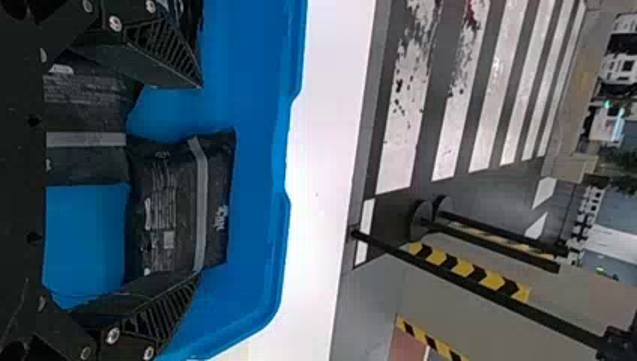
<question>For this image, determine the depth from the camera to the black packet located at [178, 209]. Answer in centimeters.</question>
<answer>Maybe 24.1 centimeters.</answer>
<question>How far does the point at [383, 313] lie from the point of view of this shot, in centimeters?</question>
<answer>239.8 centimeters from the camera.</answer>
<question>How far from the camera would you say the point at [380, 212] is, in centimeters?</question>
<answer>203.8 centimeters or so.</answer>
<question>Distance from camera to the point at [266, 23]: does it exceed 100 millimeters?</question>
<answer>yes</answer>
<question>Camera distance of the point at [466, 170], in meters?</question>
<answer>Around 2.914 meters.</answer>
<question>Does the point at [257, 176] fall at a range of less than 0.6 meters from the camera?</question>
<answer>yes</answer>
